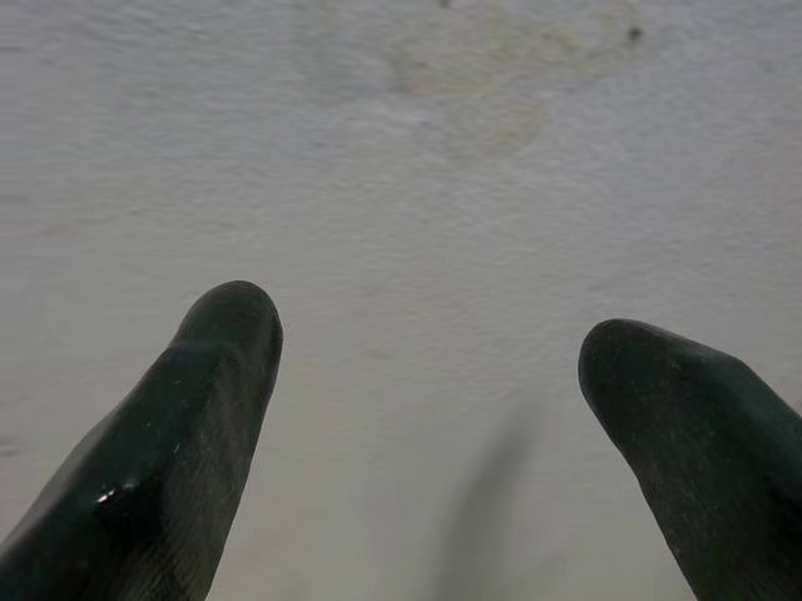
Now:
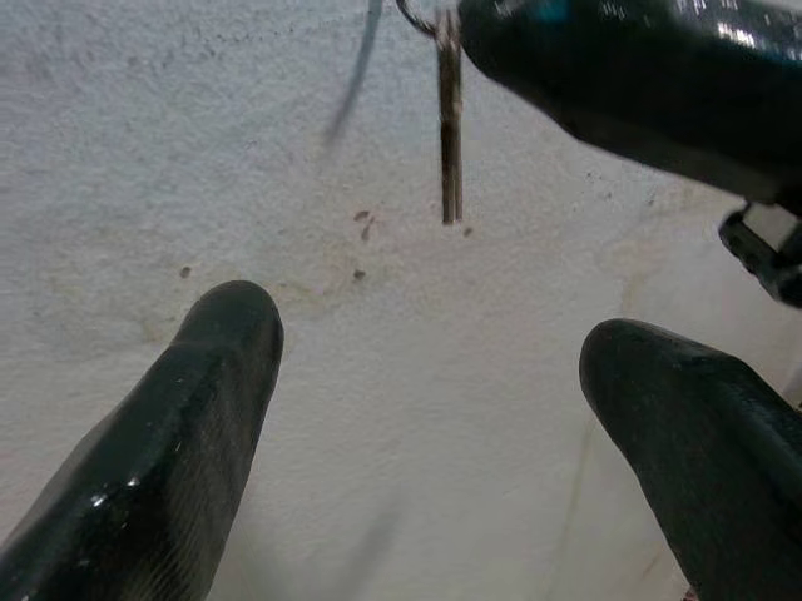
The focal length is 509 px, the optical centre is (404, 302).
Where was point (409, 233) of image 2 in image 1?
out of view
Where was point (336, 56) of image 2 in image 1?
out of view
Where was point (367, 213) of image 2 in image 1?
out of view
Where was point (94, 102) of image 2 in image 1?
out of view
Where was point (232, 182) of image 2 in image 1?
out of view
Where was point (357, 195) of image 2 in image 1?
out of view
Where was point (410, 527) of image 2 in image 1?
hidden
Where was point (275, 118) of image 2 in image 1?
out of view
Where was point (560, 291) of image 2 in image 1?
out of view
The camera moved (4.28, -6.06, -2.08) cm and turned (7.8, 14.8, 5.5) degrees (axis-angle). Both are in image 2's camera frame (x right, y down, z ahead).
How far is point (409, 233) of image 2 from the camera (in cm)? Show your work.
In image 1: out of view, so can't triangulate
Depth by eye ≈ 22.0 cm
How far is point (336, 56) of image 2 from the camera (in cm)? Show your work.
In image 1: out of view, so can't triangulate
Depth by eye ≈ 17.4 cm
